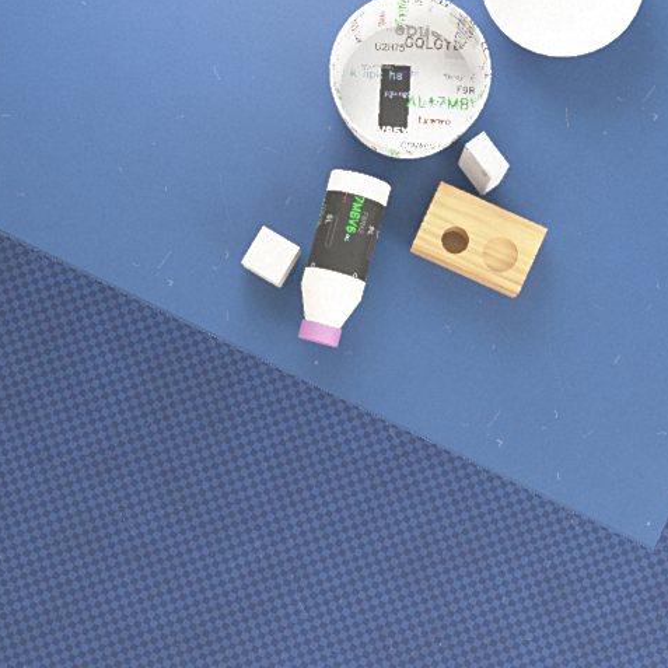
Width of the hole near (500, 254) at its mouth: 26 millimetres
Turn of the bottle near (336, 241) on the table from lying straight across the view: 75 deg
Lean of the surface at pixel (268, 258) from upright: 90 deg
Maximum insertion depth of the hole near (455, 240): 25 millimetres
